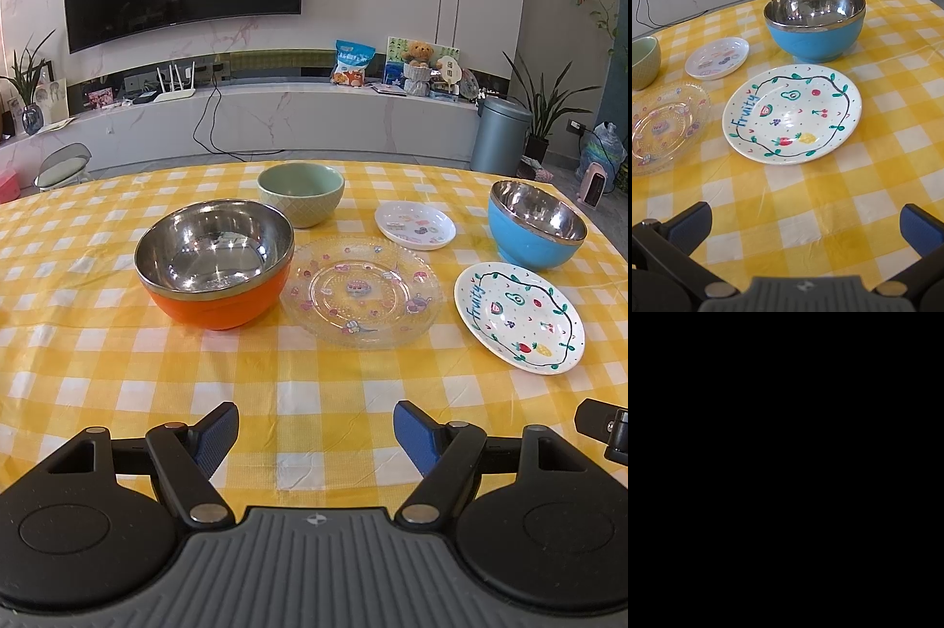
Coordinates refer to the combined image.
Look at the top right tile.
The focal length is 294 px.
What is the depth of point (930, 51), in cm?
36.8
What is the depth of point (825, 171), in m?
0.263
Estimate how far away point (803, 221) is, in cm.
23.3
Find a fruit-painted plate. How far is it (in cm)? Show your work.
Location: (793, 114)
Edges: (722, 127), (862, 102)
Apparent span = sqrt((862 - 722)^2 + (127 - 102)^2) = 142 px
Actual span ≈ 14.7 cm
Depth = focal length * actual span / apparent span = 294 * 14.7 / 142 = 30.4 cm
